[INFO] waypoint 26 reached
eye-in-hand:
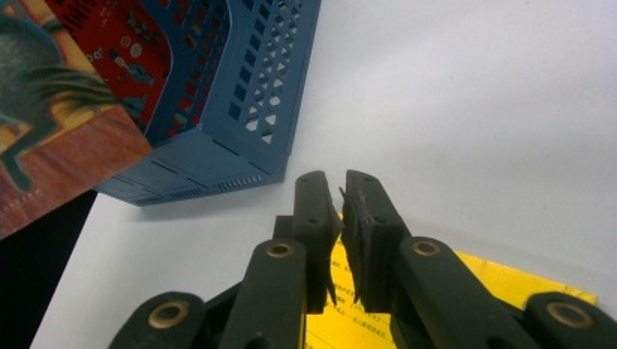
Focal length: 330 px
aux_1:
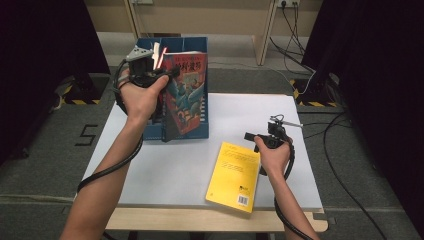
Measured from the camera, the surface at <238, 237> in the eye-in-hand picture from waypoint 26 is 284 mm away.
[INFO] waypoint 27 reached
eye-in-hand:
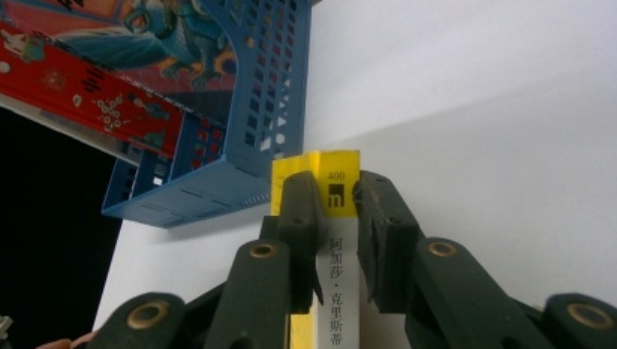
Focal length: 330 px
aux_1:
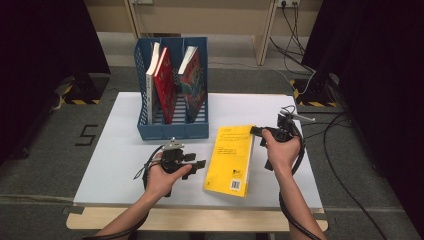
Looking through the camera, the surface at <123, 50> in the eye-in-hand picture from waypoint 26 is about 327 mm away.
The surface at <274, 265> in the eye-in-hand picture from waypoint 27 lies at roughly 67 mm from the camera.
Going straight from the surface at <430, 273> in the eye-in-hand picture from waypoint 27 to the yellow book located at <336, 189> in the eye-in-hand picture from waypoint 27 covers 46 mm.
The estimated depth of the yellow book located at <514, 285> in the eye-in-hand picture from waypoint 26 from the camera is 139 mm.
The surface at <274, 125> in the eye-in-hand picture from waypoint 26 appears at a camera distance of 278 mm.
